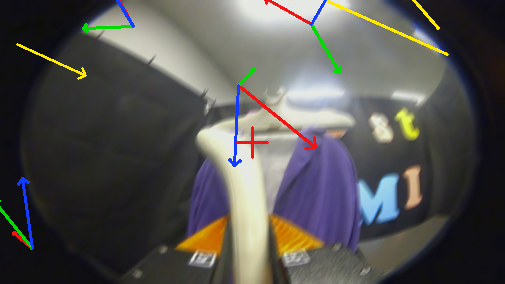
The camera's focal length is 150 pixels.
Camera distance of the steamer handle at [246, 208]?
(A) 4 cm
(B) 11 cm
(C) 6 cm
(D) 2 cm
(B) 11 cm
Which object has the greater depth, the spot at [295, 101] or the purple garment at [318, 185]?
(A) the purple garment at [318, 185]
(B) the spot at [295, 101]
(B) the spot at [295, 101]
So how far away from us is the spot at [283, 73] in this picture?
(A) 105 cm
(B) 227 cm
(B) 227 cm
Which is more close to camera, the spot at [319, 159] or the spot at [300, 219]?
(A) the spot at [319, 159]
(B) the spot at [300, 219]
(B) the spot at [300, 219]
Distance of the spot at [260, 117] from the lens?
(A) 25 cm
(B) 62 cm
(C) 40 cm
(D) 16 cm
(C) 40 cm
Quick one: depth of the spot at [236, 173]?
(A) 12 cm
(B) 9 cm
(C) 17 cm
(A) 12 cm
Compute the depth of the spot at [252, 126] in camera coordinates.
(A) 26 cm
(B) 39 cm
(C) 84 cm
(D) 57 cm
(B) 39 cm
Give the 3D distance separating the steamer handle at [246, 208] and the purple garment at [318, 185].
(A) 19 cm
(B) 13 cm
(A) 19 cm
